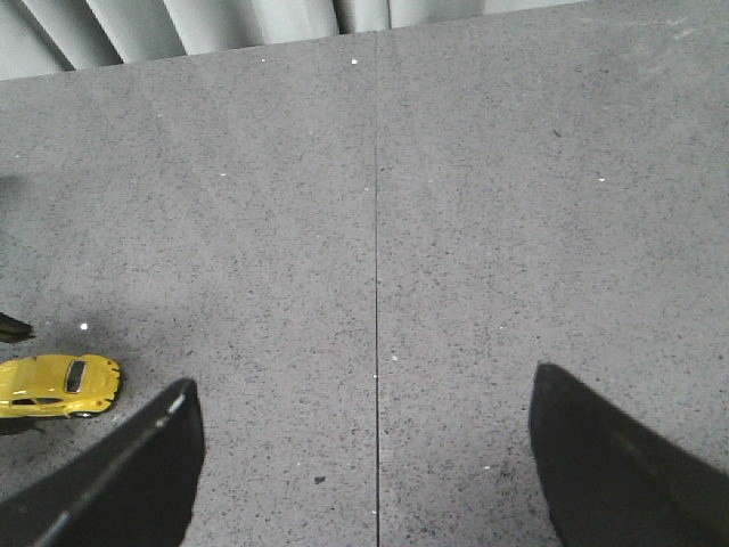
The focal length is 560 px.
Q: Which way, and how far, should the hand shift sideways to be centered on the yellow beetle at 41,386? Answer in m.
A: left by 0.239
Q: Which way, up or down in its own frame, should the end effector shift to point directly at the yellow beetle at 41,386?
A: down
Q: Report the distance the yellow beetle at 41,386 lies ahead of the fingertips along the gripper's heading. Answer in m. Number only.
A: 0.257
